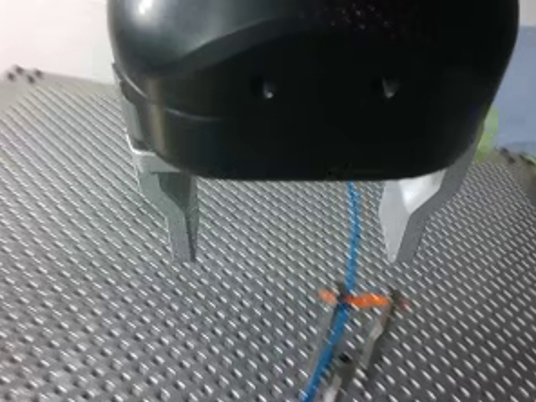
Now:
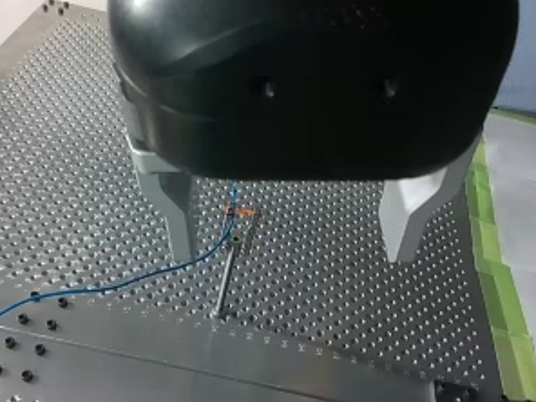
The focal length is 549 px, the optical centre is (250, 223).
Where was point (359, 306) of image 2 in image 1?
out of view
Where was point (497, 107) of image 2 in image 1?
out of view
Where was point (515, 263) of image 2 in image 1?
out of view
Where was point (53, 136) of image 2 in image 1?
[10, 219]
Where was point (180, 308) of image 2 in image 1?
out of view
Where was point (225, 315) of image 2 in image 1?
out of view
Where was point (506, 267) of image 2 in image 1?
out of view
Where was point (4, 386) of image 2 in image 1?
out of view
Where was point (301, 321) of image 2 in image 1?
out of view
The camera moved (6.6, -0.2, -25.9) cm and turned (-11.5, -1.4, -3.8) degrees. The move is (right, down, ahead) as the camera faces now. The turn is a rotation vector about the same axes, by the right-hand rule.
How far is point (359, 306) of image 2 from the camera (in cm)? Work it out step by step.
Match in image 1: out of view, so can't triangulate
Estimated depth ≈ 67.0 cm
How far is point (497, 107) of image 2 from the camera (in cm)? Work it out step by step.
Match in image 1: out of view, so can't triangulate
Estimated depth ≈ 110.3 cm
